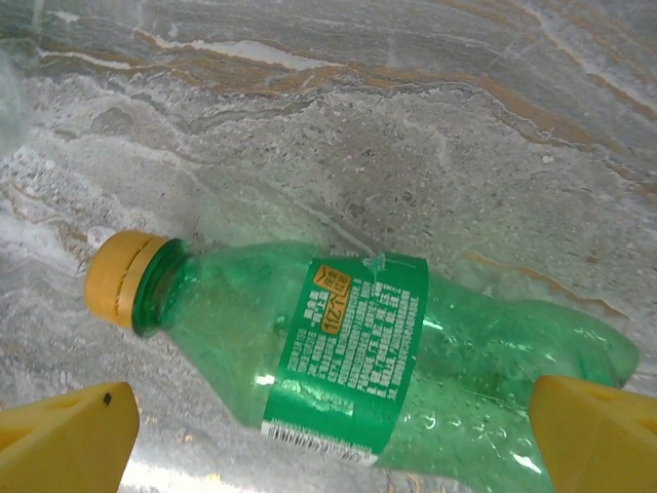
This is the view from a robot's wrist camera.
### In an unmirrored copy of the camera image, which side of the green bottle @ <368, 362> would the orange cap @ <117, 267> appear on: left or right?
left

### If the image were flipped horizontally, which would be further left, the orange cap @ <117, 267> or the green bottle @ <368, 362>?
the green bottle

